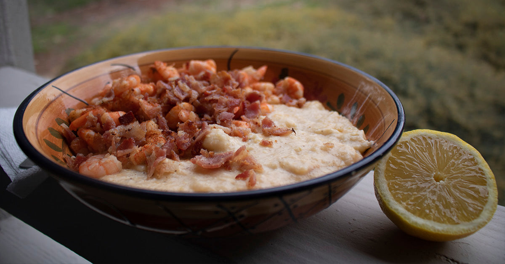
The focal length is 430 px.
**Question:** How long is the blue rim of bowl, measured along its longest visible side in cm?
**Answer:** 17.8 centimeters

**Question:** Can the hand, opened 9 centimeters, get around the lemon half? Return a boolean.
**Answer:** true

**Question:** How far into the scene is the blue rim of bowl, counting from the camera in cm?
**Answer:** 19.4 centimeters

